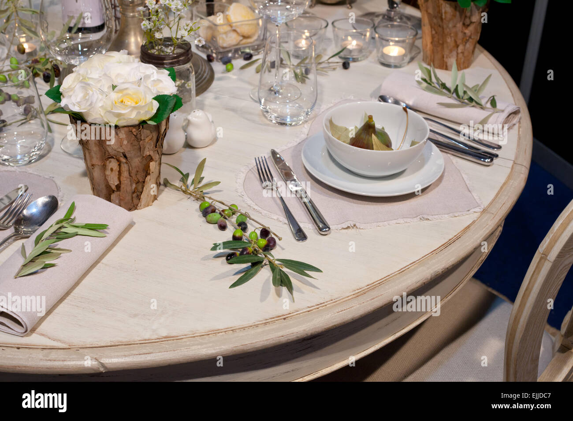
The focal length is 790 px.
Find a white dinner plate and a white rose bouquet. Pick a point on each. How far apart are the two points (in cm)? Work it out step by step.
White dinner plate: pixel (367, 184), depth ≈ 110.5 cm
White rose bouquet: pixel (117, 91), depth ≈ 97.0 cm
Gap across the image ≈ 33.9 cm
Depth gap = 110.5 - 97.0 = 13.5 cm
Straight-line distance = sqrt(gap across the image^2 + depth gap^2) = sqrt(33.9^2 + 13.5^2) = 36.5 cm
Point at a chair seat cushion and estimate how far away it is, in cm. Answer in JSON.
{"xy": [478, 352], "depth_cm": 118.3}
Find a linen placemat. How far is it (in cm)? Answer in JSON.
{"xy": [357, 205], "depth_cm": 109.0}
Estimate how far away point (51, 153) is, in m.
1.171
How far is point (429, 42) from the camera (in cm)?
144.5
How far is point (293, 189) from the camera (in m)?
1.108
